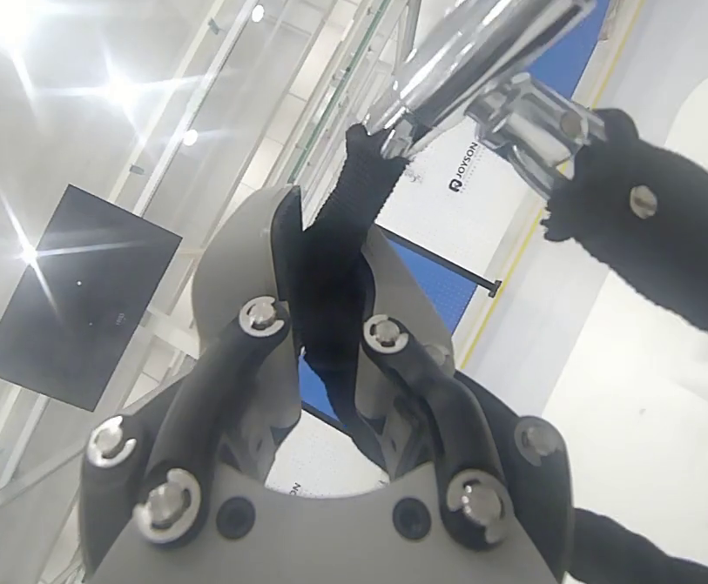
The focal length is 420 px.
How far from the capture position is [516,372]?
2.312 meters

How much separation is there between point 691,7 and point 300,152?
4.262m

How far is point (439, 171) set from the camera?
3.127m

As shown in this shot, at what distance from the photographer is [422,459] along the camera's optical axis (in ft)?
0.261

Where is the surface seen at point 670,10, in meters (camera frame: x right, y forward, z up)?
(1.905, 2.242, 1.656)

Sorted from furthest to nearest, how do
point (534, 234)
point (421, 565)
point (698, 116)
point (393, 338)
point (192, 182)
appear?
1. point (192, 182)
2. point (534, 234)
3. point (698, 116)
4. point (393, 338)
5. point (421, 565)

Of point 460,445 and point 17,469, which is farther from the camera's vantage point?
point 17,469

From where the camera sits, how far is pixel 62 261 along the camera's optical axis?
10.183 feet

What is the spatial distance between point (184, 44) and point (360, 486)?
4.441 meters

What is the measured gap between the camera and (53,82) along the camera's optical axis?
10.405 feet

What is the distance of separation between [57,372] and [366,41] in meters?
5.429

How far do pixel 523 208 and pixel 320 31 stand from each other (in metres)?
4.082

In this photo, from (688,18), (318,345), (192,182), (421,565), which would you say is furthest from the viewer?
(192,182)

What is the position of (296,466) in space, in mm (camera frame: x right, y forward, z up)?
(-451, 3418, -1353)

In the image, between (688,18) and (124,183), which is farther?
(124,183)

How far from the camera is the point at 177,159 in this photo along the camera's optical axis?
4.418m

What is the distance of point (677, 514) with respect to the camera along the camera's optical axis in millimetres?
350

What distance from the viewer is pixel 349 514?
0.066 m

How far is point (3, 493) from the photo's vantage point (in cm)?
423.5

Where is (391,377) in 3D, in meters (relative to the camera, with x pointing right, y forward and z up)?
(0.007, 0.087, -0.017)

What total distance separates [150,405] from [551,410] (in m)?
0.622

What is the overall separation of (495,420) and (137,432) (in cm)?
6.6

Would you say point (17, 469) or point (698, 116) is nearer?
point (698, 116)
